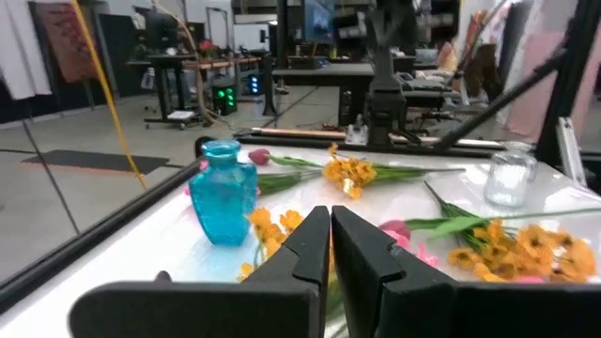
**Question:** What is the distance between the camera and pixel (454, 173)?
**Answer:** Around 24 inches.

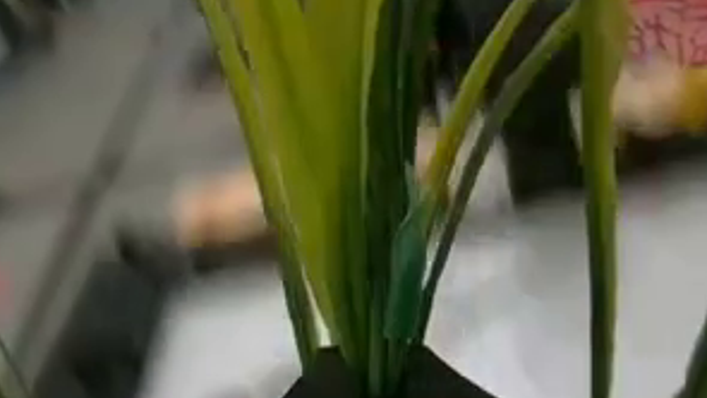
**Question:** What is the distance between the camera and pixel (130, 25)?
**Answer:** Around 158 inches.

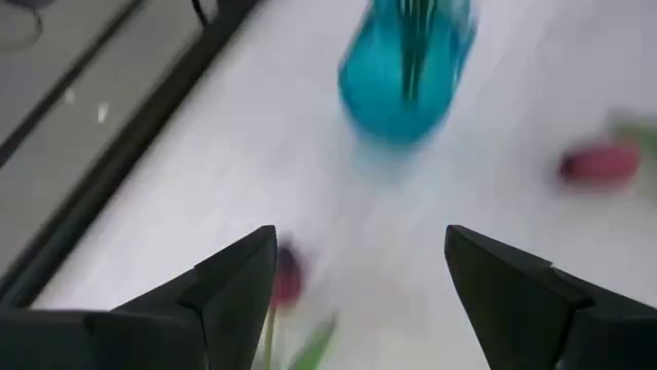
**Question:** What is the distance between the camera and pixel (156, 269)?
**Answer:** Around 10 inches.

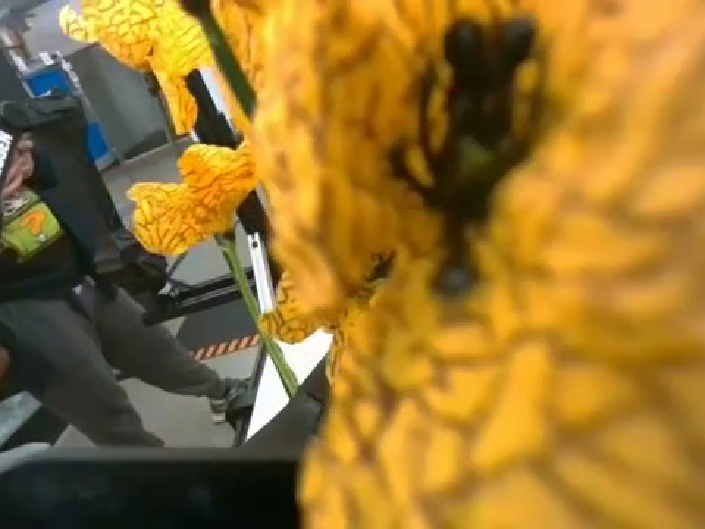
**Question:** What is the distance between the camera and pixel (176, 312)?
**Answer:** Around 33 inches.

